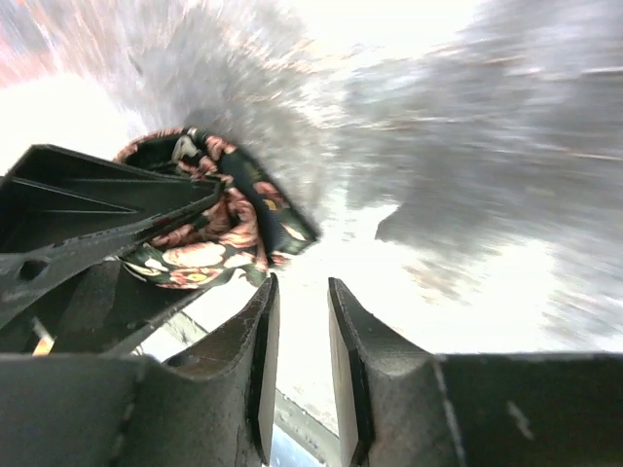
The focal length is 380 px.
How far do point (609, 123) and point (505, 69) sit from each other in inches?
0.95

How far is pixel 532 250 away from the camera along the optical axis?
10.8 cm

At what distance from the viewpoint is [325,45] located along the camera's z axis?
0.11 m

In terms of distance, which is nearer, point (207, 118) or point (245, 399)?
point (245, 399)

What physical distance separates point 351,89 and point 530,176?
55mm

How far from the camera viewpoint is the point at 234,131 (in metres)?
0.16

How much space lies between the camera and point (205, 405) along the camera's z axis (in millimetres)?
48

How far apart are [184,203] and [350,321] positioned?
0.332 feet

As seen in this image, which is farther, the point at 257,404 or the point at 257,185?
the point at 257,185

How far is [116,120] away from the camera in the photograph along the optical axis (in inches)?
8.92

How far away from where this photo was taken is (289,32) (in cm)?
11.4

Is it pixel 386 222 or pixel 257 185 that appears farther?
pixel 257 185

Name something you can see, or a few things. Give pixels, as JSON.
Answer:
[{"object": "rolled tie", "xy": [219, 229]}]

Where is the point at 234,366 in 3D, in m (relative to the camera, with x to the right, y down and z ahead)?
(-0.013, 0.024, 0.068)

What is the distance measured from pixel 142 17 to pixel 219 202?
8.2 centimetres

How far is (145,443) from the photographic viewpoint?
0.04m

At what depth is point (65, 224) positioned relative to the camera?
15.5cm

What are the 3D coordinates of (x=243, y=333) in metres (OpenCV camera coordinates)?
(-0.016, 0.024, 0.091)
